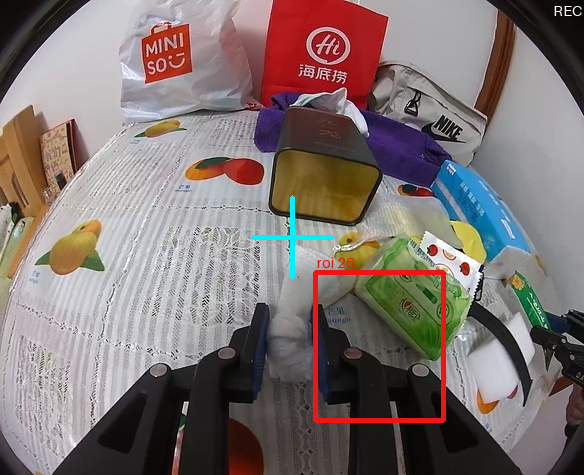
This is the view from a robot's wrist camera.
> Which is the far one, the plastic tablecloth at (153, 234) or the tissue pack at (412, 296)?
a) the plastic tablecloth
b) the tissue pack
a
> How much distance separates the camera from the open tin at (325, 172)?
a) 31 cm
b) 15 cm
b
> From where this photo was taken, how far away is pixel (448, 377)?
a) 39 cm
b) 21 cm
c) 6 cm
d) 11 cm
d
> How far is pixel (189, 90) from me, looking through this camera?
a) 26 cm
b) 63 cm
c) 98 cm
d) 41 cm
a
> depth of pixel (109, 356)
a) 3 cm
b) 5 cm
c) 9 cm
c
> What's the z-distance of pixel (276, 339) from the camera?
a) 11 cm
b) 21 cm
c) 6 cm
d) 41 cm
a
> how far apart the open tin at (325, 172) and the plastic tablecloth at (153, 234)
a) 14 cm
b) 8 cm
a
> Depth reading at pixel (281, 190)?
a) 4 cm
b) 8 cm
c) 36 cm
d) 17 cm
d
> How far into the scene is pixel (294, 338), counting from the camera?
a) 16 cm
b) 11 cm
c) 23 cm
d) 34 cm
b
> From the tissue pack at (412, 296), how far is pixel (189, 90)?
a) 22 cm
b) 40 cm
b
